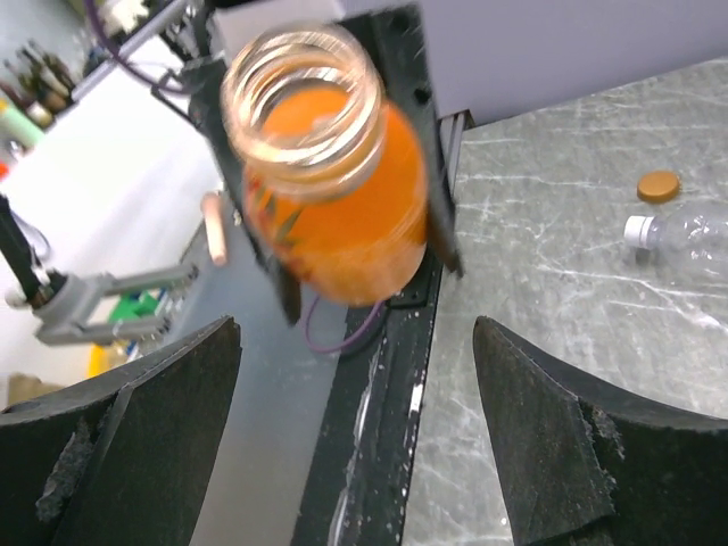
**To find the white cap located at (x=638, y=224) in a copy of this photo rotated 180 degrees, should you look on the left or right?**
left

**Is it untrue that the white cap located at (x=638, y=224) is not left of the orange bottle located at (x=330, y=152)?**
no

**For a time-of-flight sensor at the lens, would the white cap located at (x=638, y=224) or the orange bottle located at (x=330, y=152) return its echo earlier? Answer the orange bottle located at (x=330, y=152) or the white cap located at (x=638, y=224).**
the orange bottle

